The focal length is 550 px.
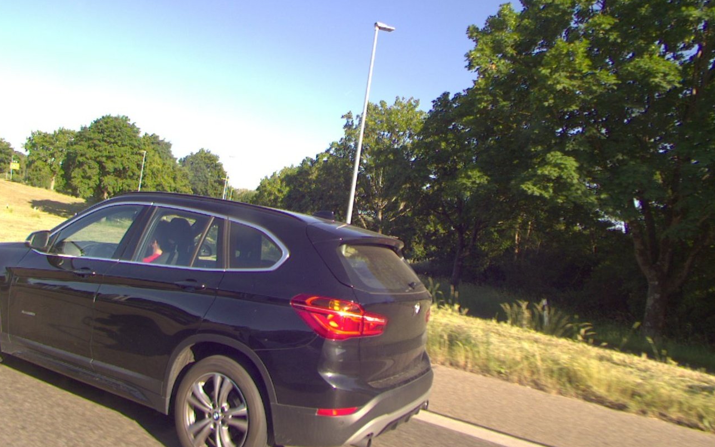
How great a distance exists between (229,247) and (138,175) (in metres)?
70.5

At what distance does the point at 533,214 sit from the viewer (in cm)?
3259

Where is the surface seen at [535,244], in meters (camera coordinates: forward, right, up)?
(44.74, 13.92, -1.62)

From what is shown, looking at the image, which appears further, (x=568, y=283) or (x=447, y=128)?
(x=568, y=283)

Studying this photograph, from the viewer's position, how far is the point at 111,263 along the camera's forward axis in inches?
146

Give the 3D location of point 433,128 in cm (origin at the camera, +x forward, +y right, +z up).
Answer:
(3142, 417, 514)

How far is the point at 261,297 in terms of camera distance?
309 centimetres

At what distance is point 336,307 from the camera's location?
3.01m

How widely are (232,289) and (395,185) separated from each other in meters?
25.0

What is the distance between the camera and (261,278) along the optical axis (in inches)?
142

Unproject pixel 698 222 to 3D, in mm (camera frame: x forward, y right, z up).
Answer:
(20391, 11837, 29)

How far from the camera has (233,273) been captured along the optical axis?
3528 millimetres

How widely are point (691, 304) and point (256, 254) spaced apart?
2521 centimetres

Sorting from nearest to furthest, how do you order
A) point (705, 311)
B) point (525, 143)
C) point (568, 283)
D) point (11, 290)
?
point (11, 290) → point (525, 143) → point (705, 311) → point (568, 283)

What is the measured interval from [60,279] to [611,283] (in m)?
32.9

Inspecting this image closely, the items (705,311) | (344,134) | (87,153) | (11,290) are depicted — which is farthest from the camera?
(87,153)

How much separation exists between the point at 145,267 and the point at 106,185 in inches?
2721

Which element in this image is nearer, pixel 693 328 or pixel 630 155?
pixel 630 155

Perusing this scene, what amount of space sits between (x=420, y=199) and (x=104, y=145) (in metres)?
50.8

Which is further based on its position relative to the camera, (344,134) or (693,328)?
(344,134)

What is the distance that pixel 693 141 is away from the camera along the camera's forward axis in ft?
68.7

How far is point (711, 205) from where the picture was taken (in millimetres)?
19449

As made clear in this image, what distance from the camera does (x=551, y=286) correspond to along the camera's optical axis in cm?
3633
